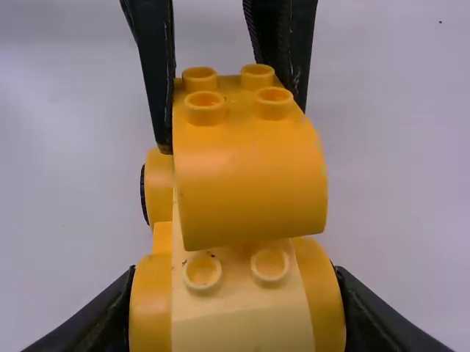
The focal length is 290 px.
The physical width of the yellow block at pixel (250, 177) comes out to 33 millimetres.
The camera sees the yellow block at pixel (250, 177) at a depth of 63 millimetres.
